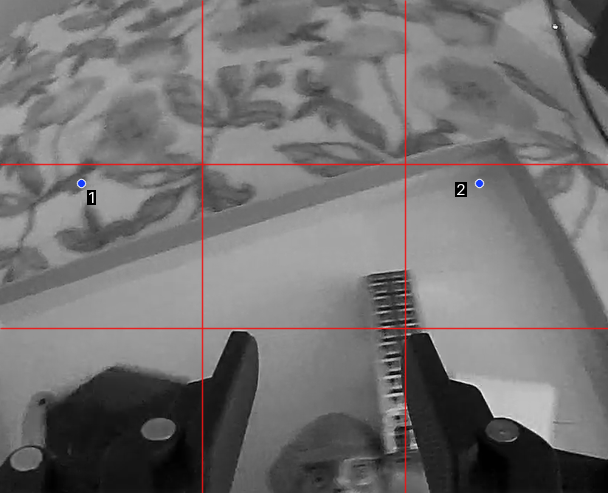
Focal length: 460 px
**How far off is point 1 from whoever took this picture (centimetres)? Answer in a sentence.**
Looking through the camera, point 1 is about 25 centimetres away.

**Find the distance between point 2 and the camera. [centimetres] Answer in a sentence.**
The distance from the camera to point 2 comes out to 21 centimetres.

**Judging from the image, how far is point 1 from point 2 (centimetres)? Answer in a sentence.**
The actual distance between point 1 and point 2 is close to 23 centimetres.

